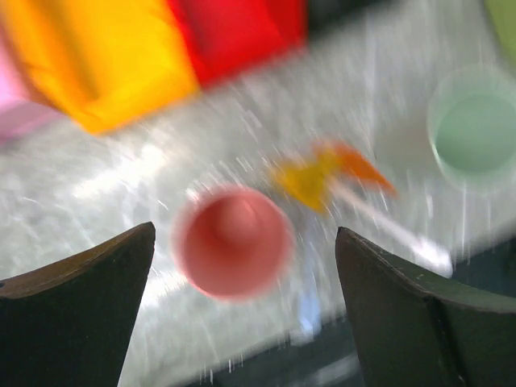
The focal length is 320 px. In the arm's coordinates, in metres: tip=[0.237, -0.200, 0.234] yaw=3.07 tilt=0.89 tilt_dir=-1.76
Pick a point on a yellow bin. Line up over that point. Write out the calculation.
Yellow bin: at (108, 60)
Going straight down, the gripper lands at: (227, 211)
Offset right in the image ≈ -0.132 m
Offset up in the image ≈ 0.165 m
Image right, in the arm's axes = (cos(yaw), sin(yaw)) = (cos(3.07), sin(3.07)) = (-0.997, 0.072)
Image up, in the arm's axes = (-sin(yaw), cos(yaw)) = (-0.072, -0.997)
Move = offset right × image right + offset up × image up = -0.132 × (-0.997, 0.072) + 0.165 × (-0.072, -0.997) = (0.120, -0.174) m
New position = tip + move = (0.237, -0.200) + (0.120, -0.174) = (0.357, -0.374) m
Distance to move = √(0.120² + (-0.174)²) = 0.211 m
Lined up before moving (within 0.02 m)? 0.211 ≥ 0.02, so no
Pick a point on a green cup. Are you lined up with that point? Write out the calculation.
Green cup: at (472, 110)
Going straight down, the gripper lands at: (227, 211)
Offset right in the image ≈ 0.220 m
Offset up in the image ≈ 0.098 m
Image right, in the arm's axes = (cos(yaw), sin(yaw)) = (cos(3.07), sin(3.07)) = (-0.997, 0.072)
Image up, in the arm's axes = (-sin(yaw), cos(yaw)) = (-0.072, -0.997)
Move = offset right × image right + offset up × image up = 0.220 × (-0.997, 0.072) + 0.098 × (-0.072, -0.997) = (-0.226, -0.082) m
New position = tip + move = (0.237, -0.200) + (-0.226, -0.082) = (0.011, -0.282) m
Distance to move = √((-0.226)² + (-0.082)²) = 0.240 m
Lined up (within 0.02 m)? 0.240 ≥ 0.02, so no
